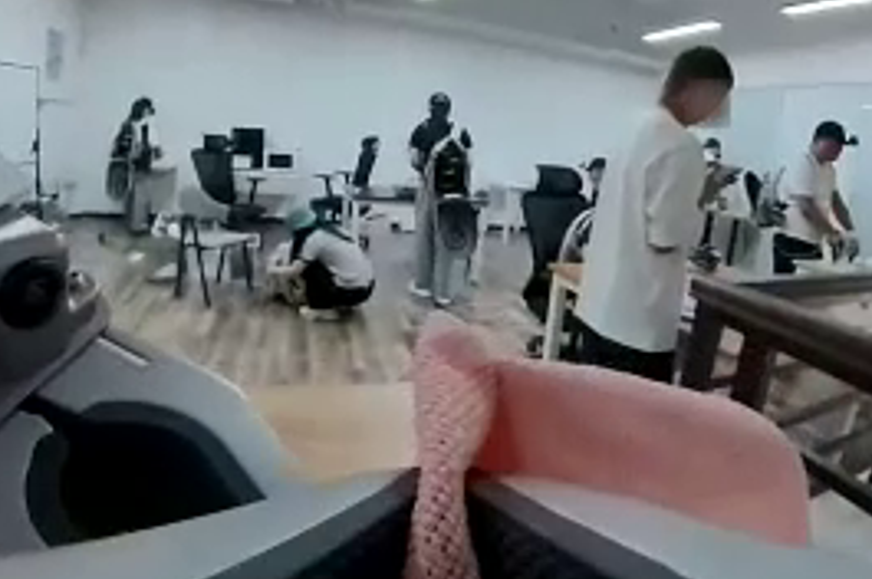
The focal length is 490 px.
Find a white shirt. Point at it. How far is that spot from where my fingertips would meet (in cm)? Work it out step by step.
Where the fingertips would meet: pixel (416, 453), depth ~ 10.7 cm
White shirt: pixel (643, 222), depth ~ 134.3 cm
Ahead = object depth - fingertip depth = 134.3 - 10.7 = 123.6 cm
Right of the fingertips ~ 56.0 cm
Down from the fingertips ~ -4.6 cm
Distance = sqrt(ahead**2 + right**2 + down**2) = sqrt(123.6**2 + 56.0**2 + (-4.6)**2) = 135.8 cm
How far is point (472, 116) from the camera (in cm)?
610.9
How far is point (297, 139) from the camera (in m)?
5.784
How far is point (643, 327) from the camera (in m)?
1.372
